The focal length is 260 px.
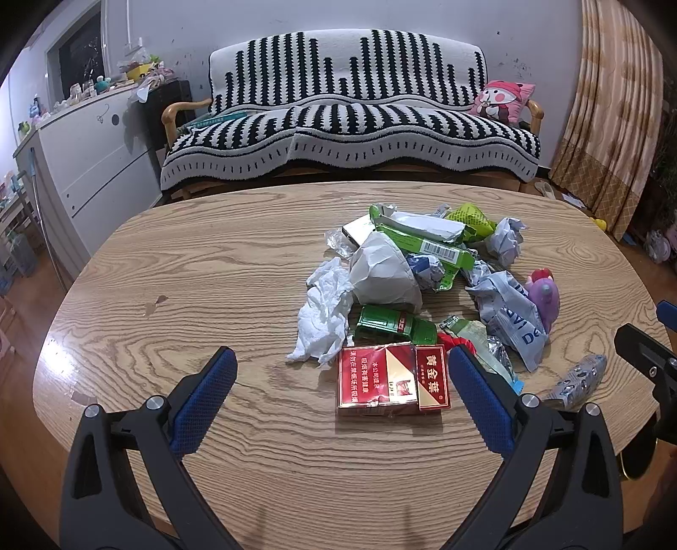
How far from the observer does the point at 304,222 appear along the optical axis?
38.7 centimetres

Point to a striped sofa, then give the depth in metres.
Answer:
(352, 122), 0.815 metres

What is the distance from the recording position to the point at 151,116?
39.99 inches

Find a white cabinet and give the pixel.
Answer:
(93,147)

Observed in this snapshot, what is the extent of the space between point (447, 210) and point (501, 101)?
1034 millimetres

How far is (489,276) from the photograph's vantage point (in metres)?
0.241

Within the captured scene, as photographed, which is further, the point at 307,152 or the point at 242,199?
the point at 307,152

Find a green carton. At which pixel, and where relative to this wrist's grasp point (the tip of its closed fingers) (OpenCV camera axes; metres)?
[427, 245], offset (0.093, -0.066, 0.136)

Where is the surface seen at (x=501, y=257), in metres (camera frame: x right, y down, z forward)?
(0.194, -0.020, 0.270)

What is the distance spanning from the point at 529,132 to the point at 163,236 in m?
1.389

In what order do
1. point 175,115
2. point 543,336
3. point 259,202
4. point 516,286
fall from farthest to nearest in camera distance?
point 175,115
point 259,202
point 516,286
point 543,336

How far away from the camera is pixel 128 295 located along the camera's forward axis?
294 mm

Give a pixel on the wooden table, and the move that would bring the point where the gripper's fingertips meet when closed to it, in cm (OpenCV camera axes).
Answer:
[177, 261], offset (-24.7, -5.4, 21.0)

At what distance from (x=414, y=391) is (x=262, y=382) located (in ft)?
0.435

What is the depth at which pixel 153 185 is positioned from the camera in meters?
1.272

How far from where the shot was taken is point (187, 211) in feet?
1.461

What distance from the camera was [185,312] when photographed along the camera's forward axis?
0.896ft

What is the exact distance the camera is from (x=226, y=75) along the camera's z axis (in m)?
1.025

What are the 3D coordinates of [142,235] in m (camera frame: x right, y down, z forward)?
(-0.391, -0.076, 0.404)

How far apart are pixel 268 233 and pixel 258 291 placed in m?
0.112

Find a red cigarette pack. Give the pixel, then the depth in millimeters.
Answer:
(389, 380), 193 millimeters

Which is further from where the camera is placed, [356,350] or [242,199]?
[242,199]

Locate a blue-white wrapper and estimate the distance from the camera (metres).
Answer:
(508,317), 0.200 metres
